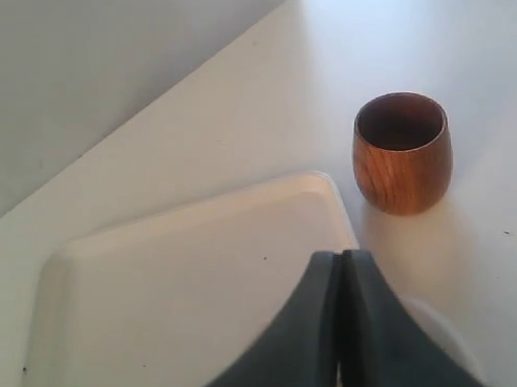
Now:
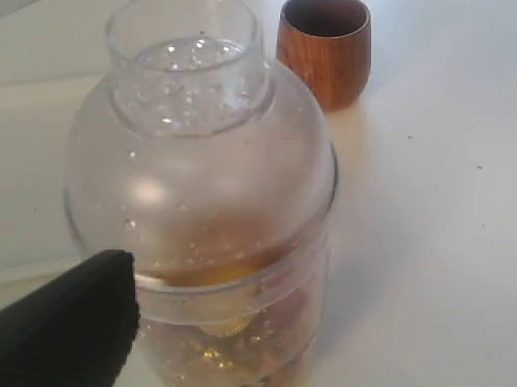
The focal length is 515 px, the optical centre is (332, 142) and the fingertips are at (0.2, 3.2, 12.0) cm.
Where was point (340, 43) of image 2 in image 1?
[421, 153]
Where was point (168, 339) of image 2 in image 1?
out of view
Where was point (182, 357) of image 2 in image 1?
out of view
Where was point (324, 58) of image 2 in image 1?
[406, 170]
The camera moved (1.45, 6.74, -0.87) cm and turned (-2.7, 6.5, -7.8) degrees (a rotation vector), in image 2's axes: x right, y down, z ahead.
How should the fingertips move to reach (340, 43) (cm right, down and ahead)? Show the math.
Same point in image 1: (421, 153)
Lens distortion: small
Corrected for the turn = (421, 153) rotated by (2.7, -6.5, 7.8) degrees = (361, 137)
Disparity in y = 137 - 43 = 94 px
Pixels from centre = 137 - 142 = -5 px
Depth = (focal length · move down - pixels from centre · move ahead) / disparity = (515 · 6.74 - (-5) · (-0.87)) / 94 = (3471.1 - 4.35) / 94 = 3466.75 / 94 = 36.9 cm
Right of the camera = (x - centre x) · depth / focal length = (340 - 332) · 36.9 / 515 = 0.6 cm
Down from the camera = (y - centre y) · depth / focal length = (43 - 142) · 36.9 / 515 = -7.1 cm
Offset = (right, down, depth) - fingertips = (0.6, -7.1, 36.9) - (0.2, 3.2, 12.0) = (0.4, -10.3, 24.9) cm
Between the fingers? no
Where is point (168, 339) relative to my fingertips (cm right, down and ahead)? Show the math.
Same point in image 1: out of view, so can't triangulate
Estimated depth ≈ 23.3 cm
Right of the camera = (x - centre x) · depth / focal length = (168 - 332) · 23.3 / 515 = -7.4 cm
Down from the camera = (y - centre y) · depth / focal length = (339 - 142) · 23.3 / 515 = 8.9 cm
Offset = (right, down, depth) - fingertips = (-7.4, 8.9, 23.3) - (0.2, 3.2, 12.0) = (-7.6, 5.7, 11.3) cm
Between the fingers? no
